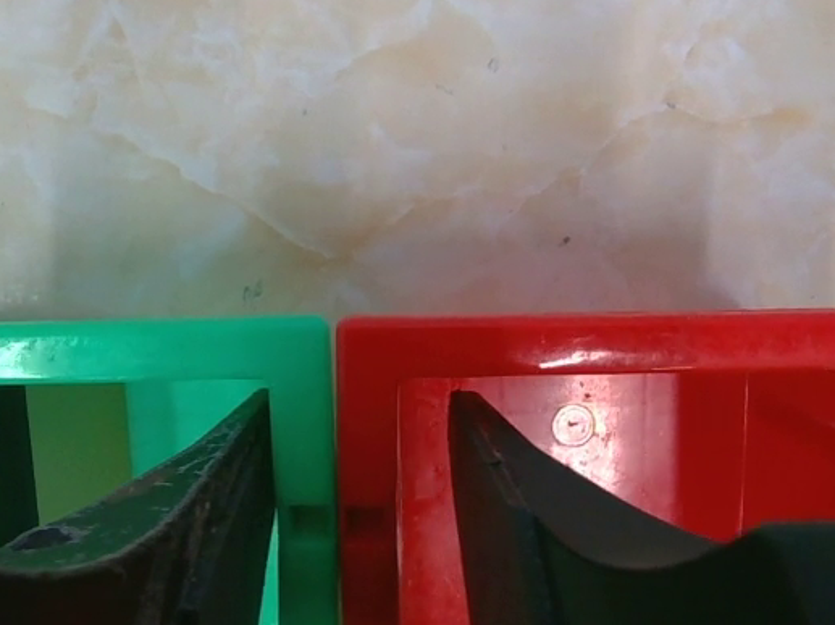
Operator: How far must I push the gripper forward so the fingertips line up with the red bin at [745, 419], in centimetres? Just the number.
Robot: 1.9
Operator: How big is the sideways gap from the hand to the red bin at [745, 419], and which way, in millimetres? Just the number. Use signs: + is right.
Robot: +102
